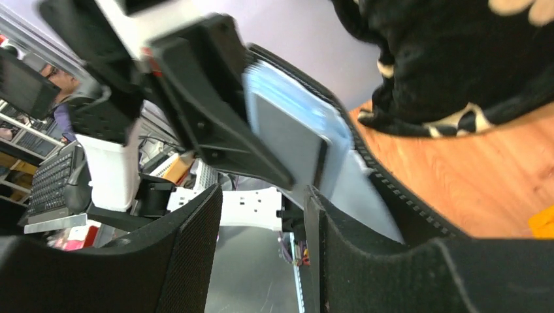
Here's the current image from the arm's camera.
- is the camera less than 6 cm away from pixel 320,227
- no
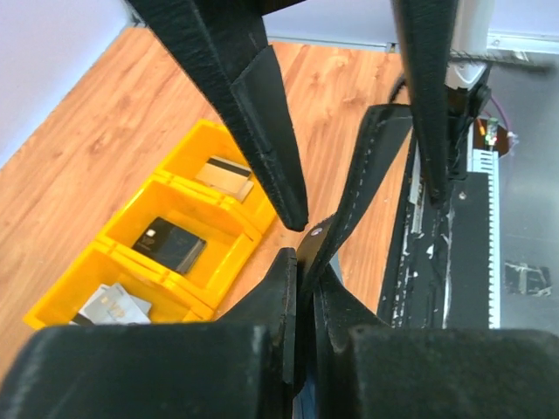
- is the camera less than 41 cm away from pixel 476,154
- no
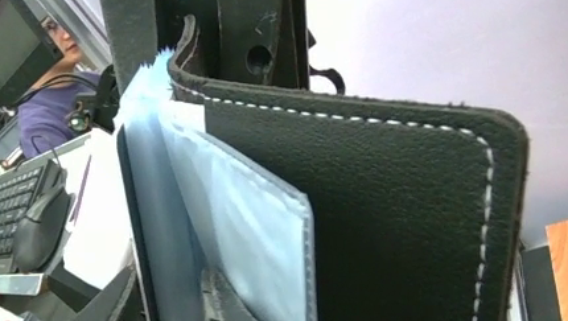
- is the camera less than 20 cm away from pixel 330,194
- yes
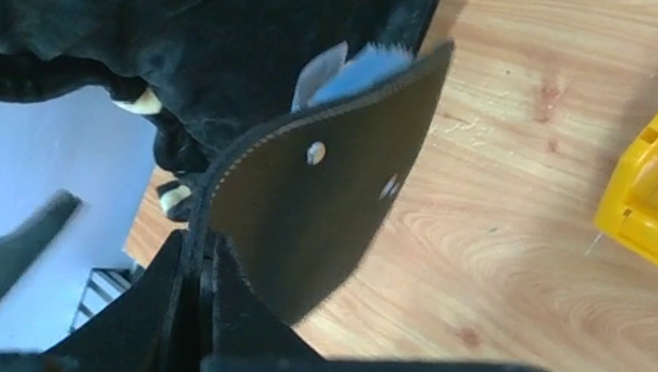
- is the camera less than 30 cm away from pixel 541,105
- no
